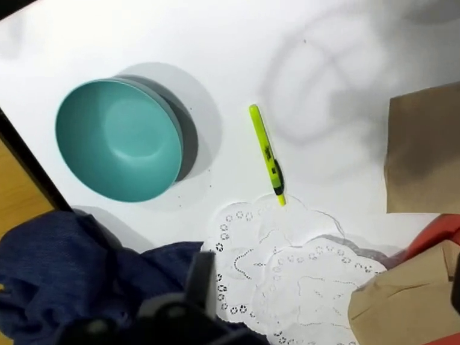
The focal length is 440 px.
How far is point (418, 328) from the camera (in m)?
0.700
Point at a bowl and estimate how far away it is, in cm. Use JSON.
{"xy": [121, 141], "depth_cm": 64.0}
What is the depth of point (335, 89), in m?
0.578
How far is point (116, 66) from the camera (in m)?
0.589
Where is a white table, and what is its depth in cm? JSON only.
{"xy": [235, 43], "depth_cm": 55.9}
